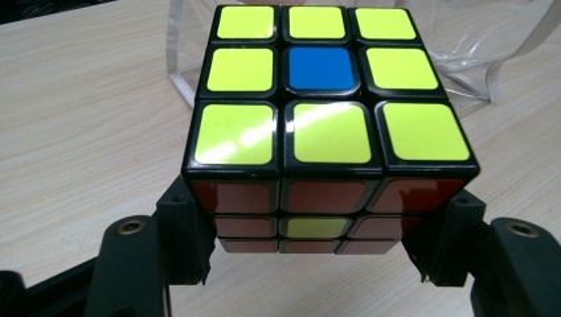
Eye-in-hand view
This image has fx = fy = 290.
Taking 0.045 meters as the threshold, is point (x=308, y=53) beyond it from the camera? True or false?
true
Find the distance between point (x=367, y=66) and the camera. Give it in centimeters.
Estimated at 7.2 centimeters.
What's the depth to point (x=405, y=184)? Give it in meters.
Roughly 0.061 meters.
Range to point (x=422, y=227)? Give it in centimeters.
7.8 centimeters from the camera.
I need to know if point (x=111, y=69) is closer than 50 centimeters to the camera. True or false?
true
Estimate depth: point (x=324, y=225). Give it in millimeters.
I'd say 79 millimeters.
